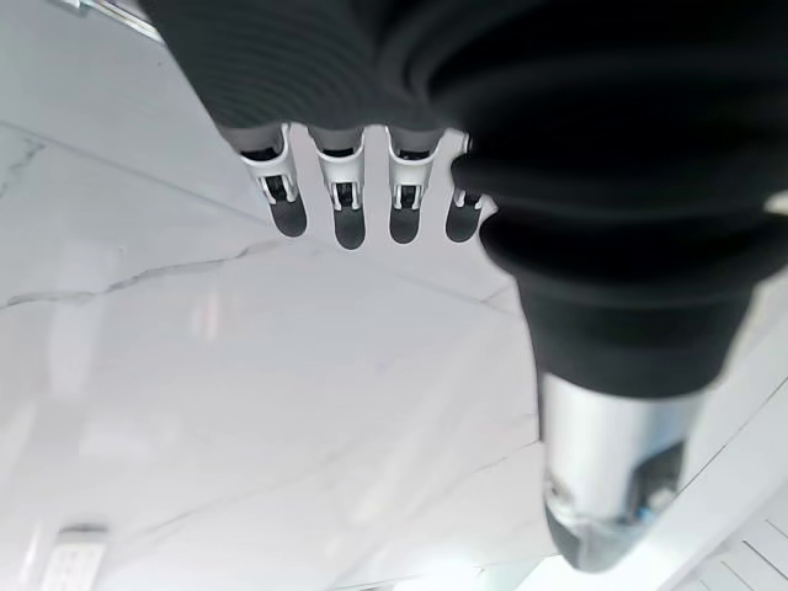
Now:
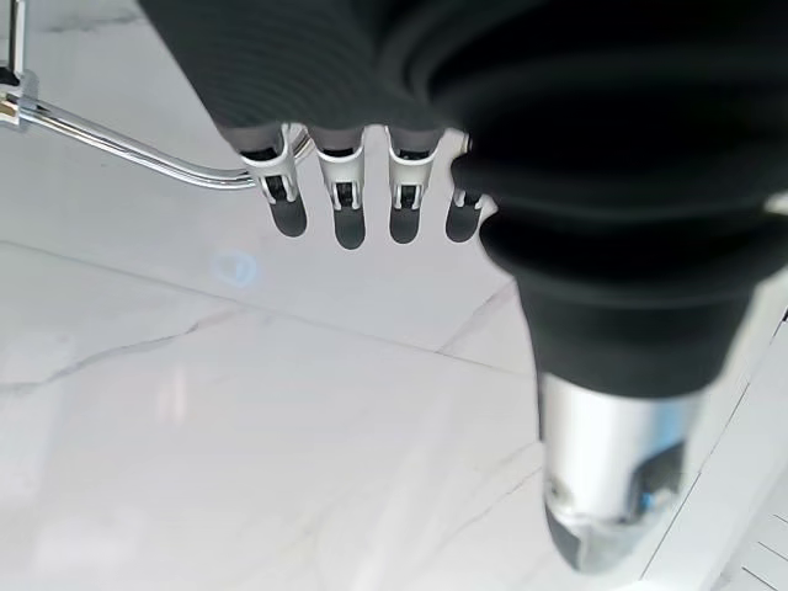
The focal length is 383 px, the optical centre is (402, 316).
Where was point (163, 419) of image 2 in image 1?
[210, 339]
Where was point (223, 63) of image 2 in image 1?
on the gripper
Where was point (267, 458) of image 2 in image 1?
[304, 386]
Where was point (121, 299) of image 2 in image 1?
[174, 217]
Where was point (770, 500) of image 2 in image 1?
[787, 484]
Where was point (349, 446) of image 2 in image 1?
[381, 384]
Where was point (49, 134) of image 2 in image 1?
[106, 22]
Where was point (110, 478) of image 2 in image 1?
[160, 388]
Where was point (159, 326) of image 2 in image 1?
[210, 248]
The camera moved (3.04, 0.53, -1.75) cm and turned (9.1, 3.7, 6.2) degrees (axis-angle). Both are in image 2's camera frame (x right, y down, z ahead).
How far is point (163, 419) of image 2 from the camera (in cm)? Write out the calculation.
Same point in image 1: (210, 339)
Lens distortion: small
With the camera's turn undone = (210, 339) rotated by (-9.1, -3.7, -6.2) degrees = (179, 427)
Parallax in x = 179 - 163 = 16 px
Pixels from centre = 179 - 402 = -223 px
Depth = (focal length * move right - pixels from centre * move ahead) / parallax = (383 * 3.04 - (-223) * (-1.75)) / 16 = (1164.32 - 390.25) / 16 = 774.07 / 16 = 48.4 cm
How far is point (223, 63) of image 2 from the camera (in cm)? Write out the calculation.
Same point in image 1: it moves with the camera, so can't triangulate
Depth by eye ≈ 6.2 cm
